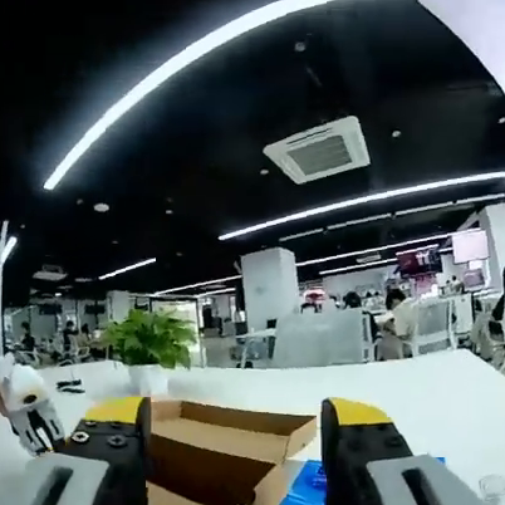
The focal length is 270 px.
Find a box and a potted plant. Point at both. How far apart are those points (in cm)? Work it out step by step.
Box: at (219, 484), depth ≈ 28.4 cm
Potted plant: at (151, 339), depth ≈ 88.7 cm
Difference in the image plane ≈ 26.7 cm
Depth difference = 88.7 - 28.4 = 60.3 cm
Total distance = √(difference in the image plane² + depth difference²) = √(26.7² + 60.3²) = 65.9 cm
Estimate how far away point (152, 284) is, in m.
5.62
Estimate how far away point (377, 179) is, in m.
3.12
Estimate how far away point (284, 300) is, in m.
5.51
